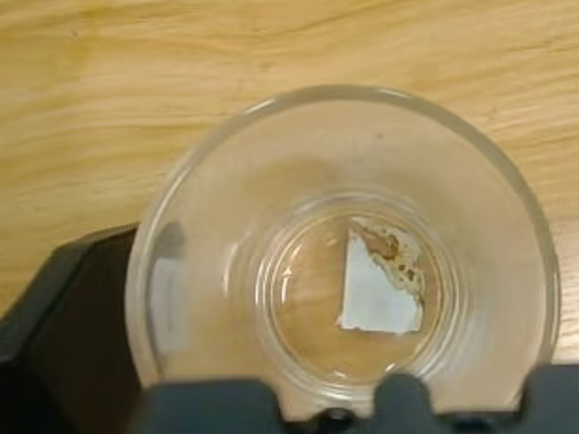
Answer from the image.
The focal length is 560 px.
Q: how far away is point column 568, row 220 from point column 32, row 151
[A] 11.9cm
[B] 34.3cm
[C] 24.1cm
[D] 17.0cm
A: [D]
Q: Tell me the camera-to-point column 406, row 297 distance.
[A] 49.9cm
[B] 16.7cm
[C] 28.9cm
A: [B]
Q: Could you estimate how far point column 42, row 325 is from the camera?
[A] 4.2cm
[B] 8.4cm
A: [B]
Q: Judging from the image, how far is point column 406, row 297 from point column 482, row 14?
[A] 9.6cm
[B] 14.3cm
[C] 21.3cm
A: [A]
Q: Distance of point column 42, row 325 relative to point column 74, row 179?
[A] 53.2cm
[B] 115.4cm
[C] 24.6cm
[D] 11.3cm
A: [D]
